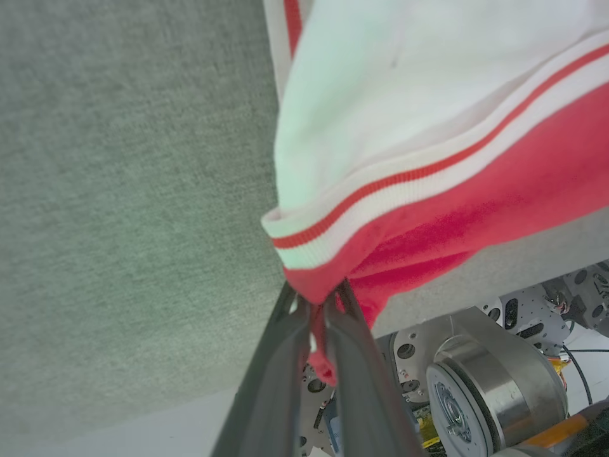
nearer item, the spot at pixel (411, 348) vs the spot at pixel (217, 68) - the spot at pixel (217, 68)
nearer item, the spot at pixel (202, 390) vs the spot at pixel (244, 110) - the spot at pixel (244, 110)
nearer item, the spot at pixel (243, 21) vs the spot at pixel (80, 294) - the spot at pixel (243, 21)
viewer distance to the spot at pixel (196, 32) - 9 cm
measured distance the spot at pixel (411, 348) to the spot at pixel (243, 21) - 48 cm
